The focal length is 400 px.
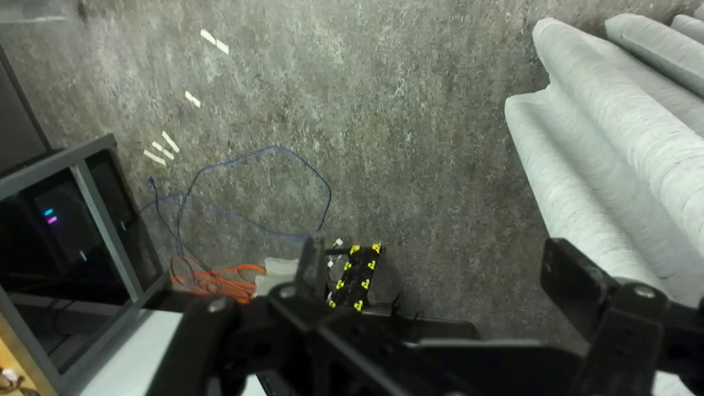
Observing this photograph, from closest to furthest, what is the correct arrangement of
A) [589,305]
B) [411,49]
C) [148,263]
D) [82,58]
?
[589,305]
[411,49]
[82,58]
[148,263]

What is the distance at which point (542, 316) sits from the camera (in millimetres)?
1782

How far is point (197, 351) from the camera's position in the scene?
0.298ft

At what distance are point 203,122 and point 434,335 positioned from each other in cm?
142.9

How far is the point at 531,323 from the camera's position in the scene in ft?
5.95

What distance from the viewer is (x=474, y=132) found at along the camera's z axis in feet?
4.90

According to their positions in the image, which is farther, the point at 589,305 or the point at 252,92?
the point at 252,92

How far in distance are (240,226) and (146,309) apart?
0.88 meters

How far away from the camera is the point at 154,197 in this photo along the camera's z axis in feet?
6.97

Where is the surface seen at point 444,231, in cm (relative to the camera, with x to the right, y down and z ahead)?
(38.7, 13.8, 172.3)

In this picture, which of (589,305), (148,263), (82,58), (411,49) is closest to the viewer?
(589,305)

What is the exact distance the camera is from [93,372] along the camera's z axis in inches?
77.99

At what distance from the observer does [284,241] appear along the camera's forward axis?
2019mm

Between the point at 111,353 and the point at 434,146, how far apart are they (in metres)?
1.93

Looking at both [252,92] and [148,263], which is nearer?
[252,92]

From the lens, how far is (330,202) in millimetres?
1824

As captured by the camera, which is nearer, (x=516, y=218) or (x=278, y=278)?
(x=516, y=218)

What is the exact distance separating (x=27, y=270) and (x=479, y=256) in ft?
7.25

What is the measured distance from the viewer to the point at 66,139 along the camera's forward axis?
2087 mm

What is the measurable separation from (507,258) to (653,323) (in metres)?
1.72

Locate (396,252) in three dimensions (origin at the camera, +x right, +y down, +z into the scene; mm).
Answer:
(196, 244, 1850)

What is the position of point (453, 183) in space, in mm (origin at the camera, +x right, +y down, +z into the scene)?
(399, -62, 1608)

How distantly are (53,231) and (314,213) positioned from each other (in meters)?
1.24
